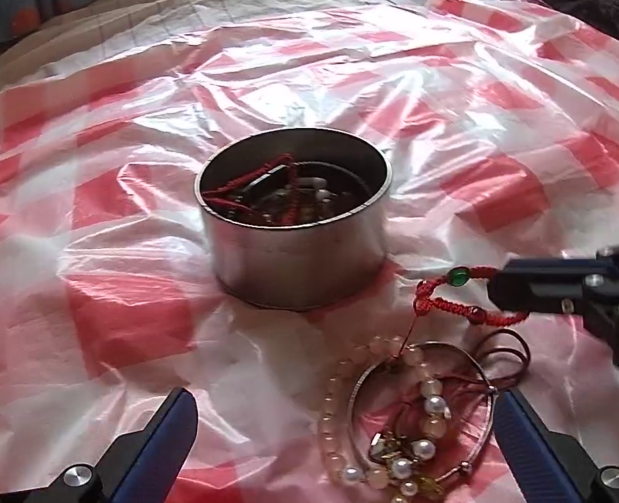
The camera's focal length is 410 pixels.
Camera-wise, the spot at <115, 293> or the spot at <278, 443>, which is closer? the spot at <278, 443>
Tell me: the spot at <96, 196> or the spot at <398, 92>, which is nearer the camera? the spot at <96, 196>
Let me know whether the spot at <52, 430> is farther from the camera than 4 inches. yes
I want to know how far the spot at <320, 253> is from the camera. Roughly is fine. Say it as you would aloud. seven inches
